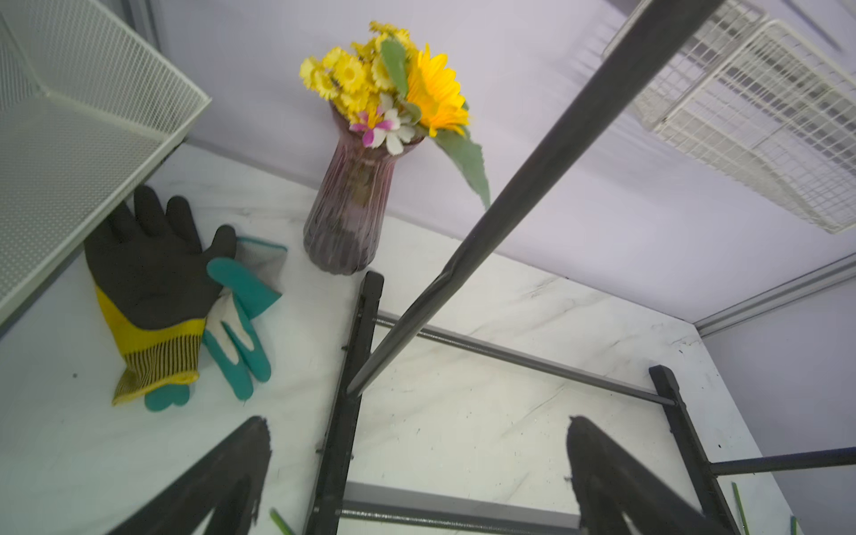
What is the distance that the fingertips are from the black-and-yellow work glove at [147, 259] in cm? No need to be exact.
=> 35 cm from the fingertips.
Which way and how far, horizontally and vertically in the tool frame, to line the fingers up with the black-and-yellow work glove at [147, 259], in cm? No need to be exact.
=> Move the gripper 28 cm to the left and 5 cm down.
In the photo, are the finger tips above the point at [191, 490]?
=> Yes.
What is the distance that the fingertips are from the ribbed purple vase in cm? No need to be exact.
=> 28 cm from the fingertips.
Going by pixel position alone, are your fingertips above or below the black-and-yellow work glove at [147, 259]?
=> In the photo, the fingertips are below the black-and-yellow work glove at [147, 259].
